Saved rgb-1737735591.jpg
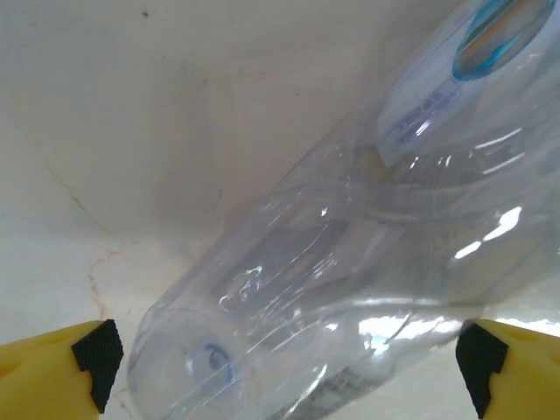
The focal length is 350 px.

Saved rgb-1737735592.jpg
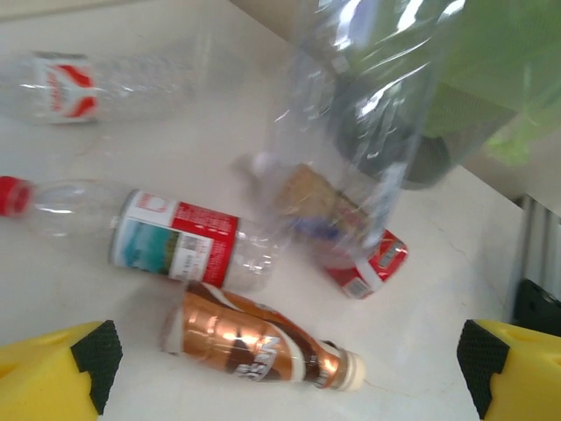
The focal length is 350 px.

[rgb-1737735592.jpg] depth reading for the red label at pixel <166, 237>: 27 cm.
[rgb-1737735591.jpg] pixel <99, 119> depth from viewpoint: 13 cm.
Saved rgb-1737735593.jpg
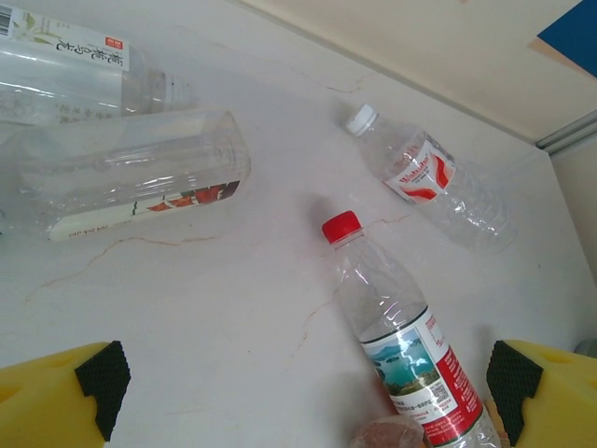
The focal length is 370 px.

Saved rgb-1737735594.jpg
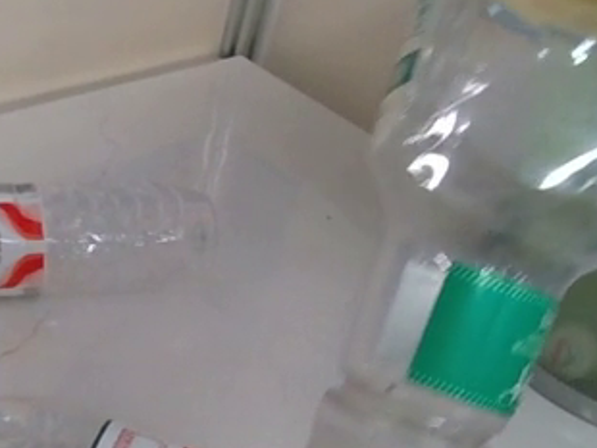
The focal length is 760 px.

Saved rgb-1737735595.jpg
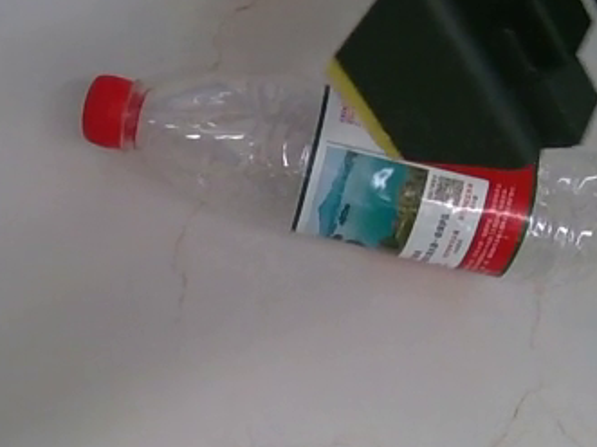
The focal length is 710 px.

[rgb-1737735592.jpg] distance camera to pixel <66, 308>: 26 cm.
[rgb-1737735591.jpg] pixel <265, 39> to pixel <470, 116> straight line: 7 cm.
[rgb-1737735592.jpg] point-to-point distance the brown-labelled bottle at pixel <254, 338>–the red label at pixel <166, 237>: 10 cm.
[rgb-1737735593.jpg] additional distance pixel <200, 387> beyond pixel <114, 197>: 4 cm.
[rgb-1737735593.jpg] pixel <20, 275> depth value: 22 cm.
